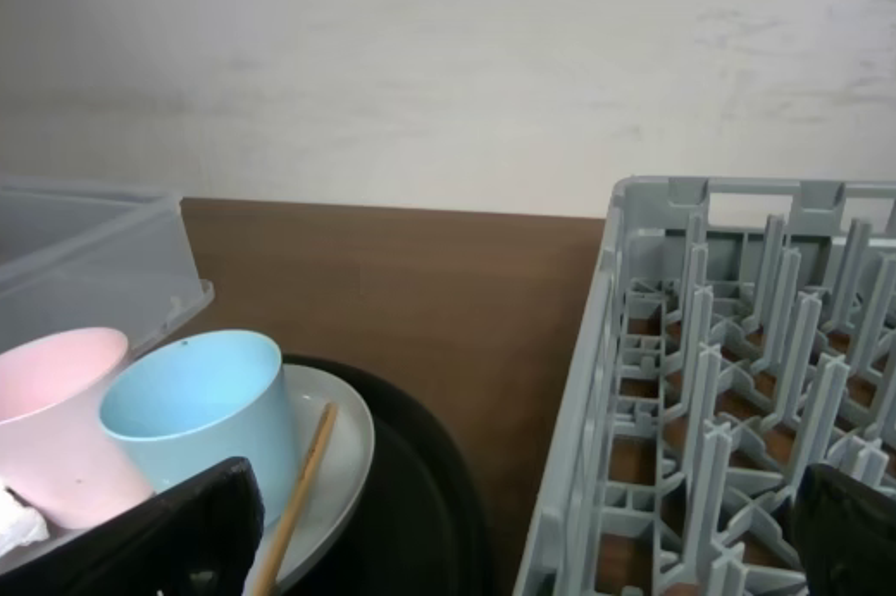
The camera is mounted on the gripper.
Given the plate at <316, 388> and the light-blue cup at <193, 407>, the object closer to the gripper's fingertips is the light-blue cup.
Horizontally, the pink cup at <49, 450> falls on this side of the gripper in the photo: left
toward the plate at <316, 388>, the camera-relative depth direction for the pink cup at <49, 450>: farther
